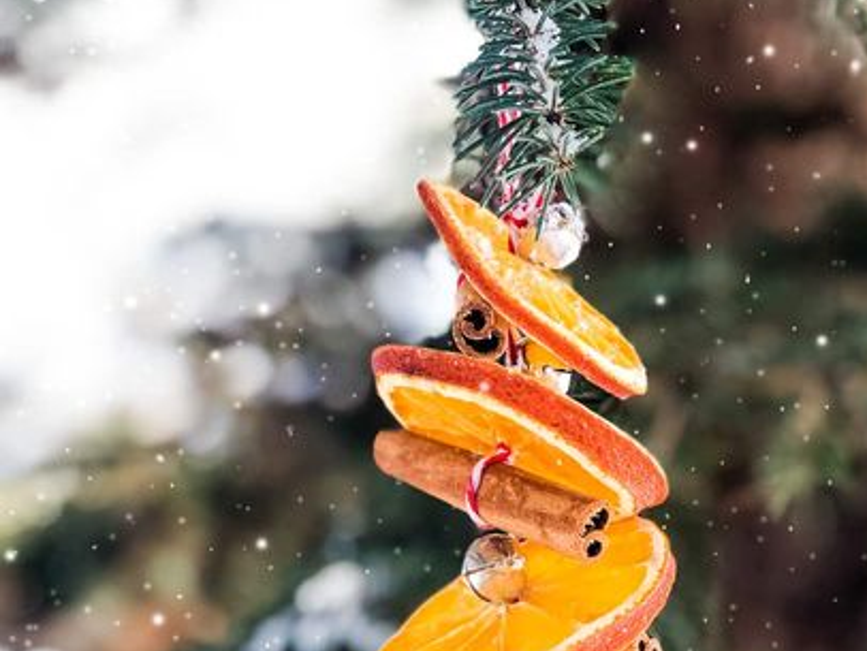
How far does the camera sit from the orange slice ornament near (517, 639) in cm? approx. 44.4 centimeters
How much distance separates the camera from the cinnamon stick near (496, 494) in cm? approx. 44.4 centimeters
Estimate how far from the lens the pine branch near (537, 77) is. Measure in cm. approx. 44.8 centimeters
Need depth of pixel (507, 600) from the camera. Measure in cm. approx. 45.8 centimeters
How far away does pixel (507, 48) sit from the point where this was shot in cm? approx. 45.0 centimeters
Say the depth of pixel (473, 404). Measure in cm. approx. 43.5 centimeters
How far does the camera sit from pixel (534, 75) in cm? approx. 44.8 centimeters
The pine branch near (537, 77) and the cinnamon stick near (496, 494): distance in cm? approx. 8.8 centimeters
